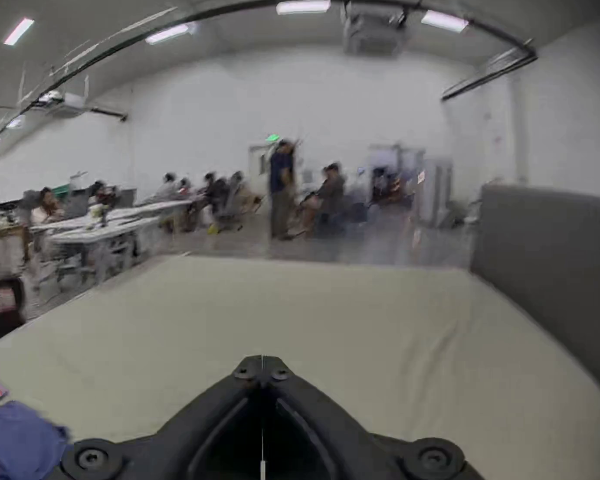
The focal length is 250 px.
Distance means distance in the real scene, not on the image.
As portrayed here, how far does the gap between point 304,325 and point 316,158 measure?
663.4 centimetres

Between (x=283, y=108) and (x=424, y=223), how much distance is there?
516.7cm

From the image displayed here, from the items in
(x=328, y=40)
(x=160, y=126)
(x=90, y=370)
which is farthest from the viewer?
(x=160, y=126)

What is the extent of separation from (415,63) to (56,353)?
29.684 feet

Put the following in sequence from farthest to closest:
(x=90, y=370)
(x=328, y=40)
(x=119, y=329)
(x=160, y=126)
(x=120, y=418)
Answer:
1. (x=160, y=126)
2. (x=328, y=40)
3. (x=119, y=329)
4. (x=90, y=370)
5. (x=120, y=418)

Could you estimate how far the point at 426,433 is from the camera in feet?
1.14

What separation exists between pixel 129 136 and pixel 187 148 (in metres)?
2.62

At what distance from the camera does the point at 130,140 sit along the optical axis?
6.91 meters

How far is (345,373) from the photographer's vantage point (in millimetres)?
545

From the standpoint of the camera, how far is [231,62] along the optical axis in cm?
621.2

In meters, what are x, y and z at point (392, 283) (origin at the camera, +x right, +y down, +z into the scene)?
(0.443, 0.202, 1.119)

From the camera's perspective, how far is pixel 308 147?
6789 millimetres

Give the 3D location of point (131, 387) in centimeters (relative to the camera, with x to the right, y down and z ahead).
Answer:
(-37.6, 34.3, 40.4)

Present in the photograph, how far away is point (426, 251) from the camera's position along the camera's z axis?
147.95 inches

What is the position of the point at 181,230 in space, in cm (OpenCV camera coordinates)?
(-255.5, -22.7, 494.3)

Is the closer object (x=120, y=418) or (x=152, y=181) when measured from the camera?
(x=120, y=418)

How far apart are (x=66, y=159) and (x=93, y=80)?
161.95 inches

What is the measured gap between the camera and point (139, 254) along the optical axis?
280.0cm

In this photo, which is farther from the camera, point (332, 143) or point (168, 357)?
point (332, 143)

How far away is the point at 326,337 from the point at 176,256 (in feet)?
3.79

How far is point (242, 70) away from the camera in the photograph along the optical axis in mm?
6300

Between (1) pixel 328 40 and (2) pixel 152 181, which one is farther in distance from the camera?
(2) pixel 152 181

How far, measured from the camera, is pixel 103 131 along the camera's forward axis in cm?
684.3
